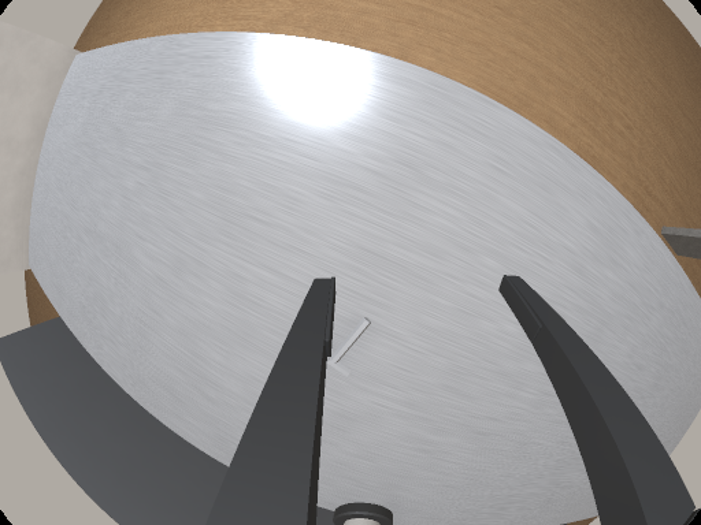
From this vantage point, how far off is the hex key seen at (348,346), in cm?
Maybe 22.8 cm.
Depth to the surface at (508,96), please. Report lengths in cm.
About 94.0 cm.
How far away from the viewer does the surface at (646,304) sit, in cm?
It's about 18.5 cm away.
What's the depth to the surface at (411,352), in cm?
About 23.0 cm from the camera.
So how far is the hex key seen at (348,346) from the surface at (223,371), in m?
Straight line: 0.152 m.
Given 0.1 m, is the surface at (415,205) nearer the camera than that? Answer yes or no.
No.
